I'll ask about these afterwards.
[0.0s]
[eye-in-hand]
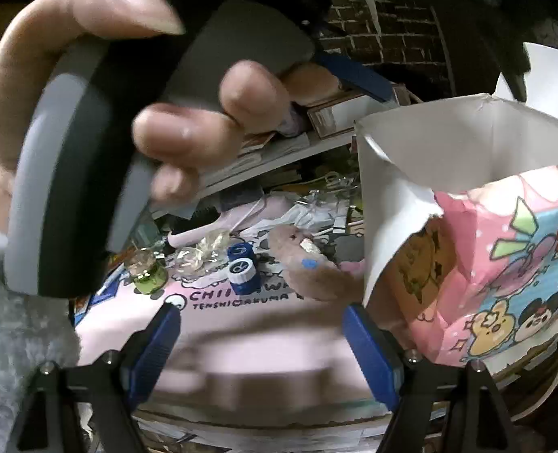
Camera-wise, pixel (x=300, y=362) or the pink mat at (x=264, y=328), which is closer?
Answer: pixel (x=300, y=362)
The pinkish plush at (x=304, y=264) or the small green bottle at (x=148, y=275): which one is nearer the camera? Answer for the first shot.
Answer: pinkish plush
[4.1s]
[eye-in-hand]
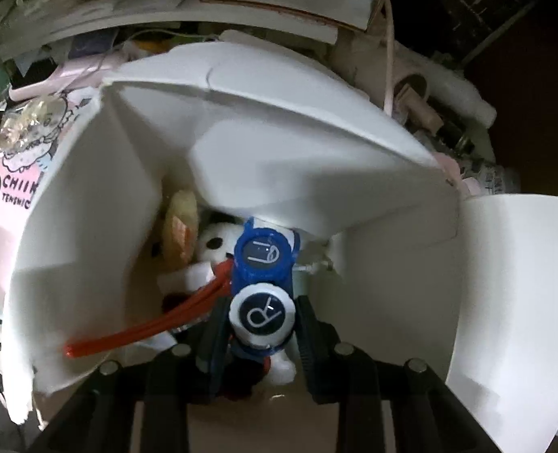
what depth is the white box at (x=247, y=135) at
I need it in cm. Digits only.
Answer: 9.1
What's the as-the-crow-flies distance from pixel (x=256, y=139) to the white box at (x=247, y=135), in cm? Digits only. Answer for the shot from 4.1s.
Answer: 0.4
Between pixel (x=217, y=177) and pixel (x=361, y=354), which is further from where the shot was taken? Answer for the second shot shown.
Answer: pixel (x=217, y=177)
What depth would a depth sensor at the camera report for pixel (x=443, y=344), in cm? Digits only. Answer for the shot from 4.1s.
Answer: 7.4
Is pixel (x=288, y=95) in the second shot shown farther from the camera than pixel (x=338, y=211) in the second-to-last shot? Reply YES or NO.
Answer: NO
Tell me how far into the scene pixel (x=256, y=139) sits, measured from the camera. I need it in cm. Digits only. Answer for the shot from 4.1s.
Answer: 9.3
